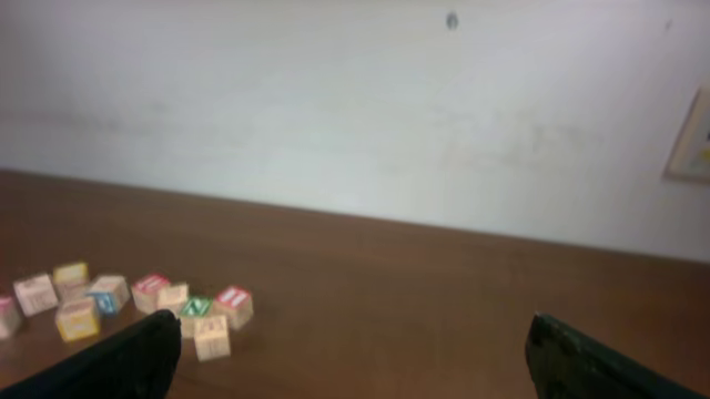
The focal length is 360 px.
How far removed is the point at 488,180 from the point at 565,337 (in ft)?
1.833

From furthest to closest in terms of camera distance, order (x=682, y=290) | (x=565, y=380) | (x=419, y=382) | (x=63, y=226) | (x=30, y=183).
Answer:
(x=30, y=183) > (x=63, y=226) > (x=682, y=290) > (x=419, y=382) > (x=565, y=380)

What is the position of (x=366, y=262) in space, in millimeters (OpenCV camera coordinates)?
(22, 95, 539)

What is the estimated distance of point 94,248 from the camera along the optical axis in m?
0.544

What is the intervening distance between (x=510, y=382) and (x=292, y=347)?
8.78 inches

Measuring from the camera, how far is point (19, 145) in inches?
31.96

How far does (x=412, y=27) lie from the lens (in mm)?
541

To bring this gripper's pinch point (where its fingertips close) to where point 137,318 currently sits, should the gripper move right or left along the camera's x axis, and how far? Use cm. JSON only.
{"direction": "left", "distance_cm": 24.7}

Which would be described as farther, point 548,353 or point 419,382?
point 419,382

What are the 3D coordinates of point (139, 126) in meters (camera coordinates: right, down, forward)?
(-0.429, -0.145, 0.722)

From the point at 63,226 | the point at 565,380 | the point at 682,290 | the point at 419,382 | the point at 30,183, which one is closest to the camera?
the point at 565,380

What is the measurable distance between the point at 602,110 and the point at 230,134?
0.620 m

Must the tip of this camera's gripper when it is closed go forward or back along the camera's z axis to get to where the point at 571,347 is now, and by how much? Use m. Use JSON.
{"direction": "back", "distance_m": 0.019}

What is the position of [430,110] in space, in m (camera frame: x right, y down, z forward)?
(0.128, -0.143, 0.581)

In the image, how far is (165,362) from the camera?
0.088 m

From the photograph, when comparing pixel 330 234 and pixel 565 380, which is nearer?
pixel 565 380

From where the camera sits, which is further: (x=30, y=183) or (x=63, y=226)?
(x=30, y=183)

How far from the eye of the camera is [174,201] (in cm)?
71.2

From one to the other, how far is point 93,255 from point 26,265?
0.262ft

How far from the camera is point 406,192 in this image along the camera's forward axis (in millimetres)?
646

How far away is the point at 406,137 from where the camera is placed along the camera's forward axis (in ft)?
1.995

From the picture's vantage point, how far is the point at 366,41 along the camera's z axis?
563 millimetres

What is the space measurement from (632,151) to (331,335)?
51.7 centimetres

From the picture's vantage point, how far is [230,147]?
0.692 metres

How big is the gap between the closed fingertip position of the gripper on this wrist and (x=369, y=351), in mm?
314

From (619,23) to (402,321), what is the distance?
491 millimetres

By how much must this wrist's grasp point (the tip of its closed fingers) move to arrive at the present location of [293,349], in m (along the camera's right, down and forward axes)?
(-0.062, 0.125, 0.285)
